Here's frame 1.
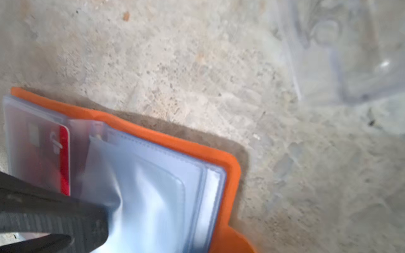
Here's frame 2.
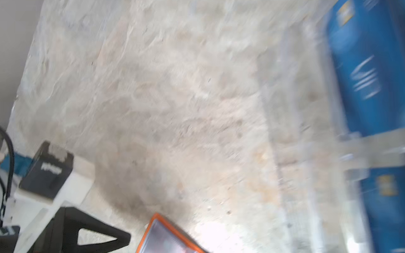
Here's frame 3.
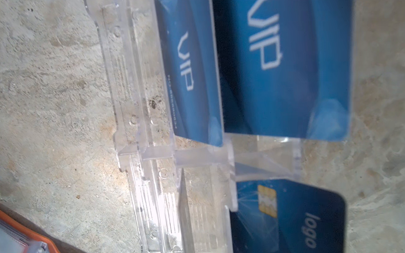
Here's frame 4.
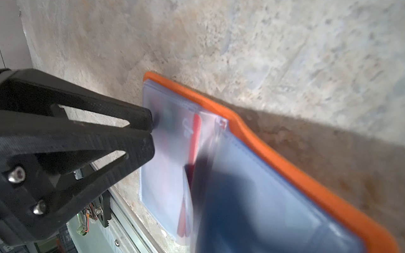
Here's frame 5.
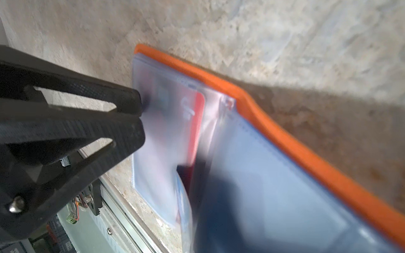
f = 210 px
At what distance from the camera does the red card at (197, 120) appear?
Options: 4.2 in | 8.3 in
4.2 in
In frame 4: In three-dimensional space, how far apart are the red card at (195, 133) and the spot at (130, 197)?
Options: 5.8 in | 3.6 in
5.8 in
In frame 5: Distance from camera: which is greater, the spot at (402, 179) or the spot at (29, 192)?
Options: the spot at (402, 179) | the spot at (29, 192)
the spot at (29, 192)
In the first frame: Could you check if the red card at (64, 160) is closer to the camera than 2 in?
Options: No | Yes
No
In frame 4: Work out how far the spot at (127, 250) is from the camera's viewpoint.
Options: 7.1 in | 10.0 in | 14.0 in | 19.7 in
10.0 in
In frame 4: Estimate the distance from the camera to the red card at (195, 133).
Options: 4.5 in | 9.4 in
4.5 in
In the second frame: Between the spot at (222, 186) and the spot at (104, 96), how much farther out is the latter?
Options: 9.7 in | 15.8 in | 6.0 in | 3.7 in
3.7 in
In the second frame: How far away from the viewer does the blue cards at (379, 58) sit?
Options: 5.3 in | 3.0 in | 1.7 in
5.3 in
